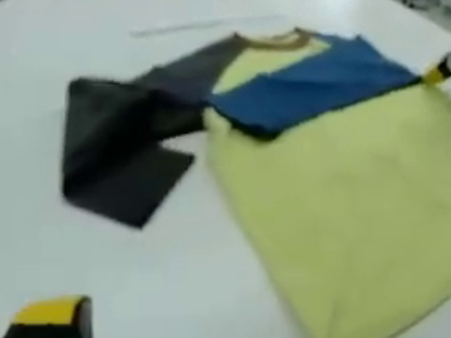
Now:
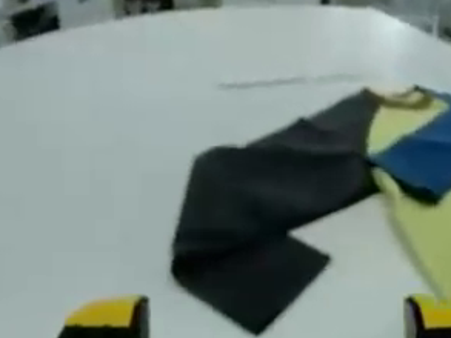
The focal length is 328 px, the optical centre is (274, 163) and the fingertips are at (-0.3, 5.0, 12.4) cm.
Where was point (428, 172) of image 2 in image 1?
[268, 110]
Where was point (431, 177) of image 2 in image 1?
[270, 115]
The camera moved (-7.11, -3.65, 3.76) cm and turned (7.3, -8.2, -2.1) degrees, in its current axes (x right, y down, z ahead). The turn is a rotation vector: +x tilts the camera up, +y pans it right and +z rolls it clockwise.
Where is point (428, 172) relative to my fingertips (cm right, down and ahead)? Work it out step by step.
Same point in image 1: (268, 110)
Lens distortion: too large to triangulate
Estimated depth ≈ 32.9 cm
Right of the camera ≈ 16.8 cm
Down from the camera ≈ 1.0 cm
From the fingertips = (right, down, depth) − fingertips = (16.8, 1.0, 32.9) − (-0.3, 5.0, 12.4) = (17.1, -4.0, 20.5) cm
Between the fingers? no
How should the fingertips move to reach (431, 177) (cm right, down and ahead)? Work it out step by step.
Same point in image 1: (270, 115)
Lens distortion: too large to triangulate
Estimated depth ≈ 32.4 cm
Right of the camera ≈ 16.9 cm
Down from the camera ≈ 1.5 cm
From the fingertips = (right, down, depth) − fingertips = (16.9, 1.5, 32.4) − (-0.3, 5.0, 12.4) = (17.2, -3.5, 20.0) cm
Between the fingers? no
